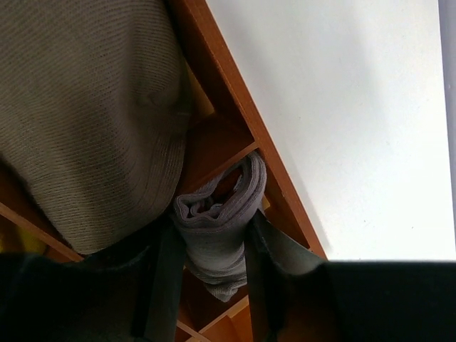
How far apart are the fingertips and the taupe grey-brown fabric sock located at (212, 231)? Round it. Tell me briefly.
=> About 4 centimetres straight-line.
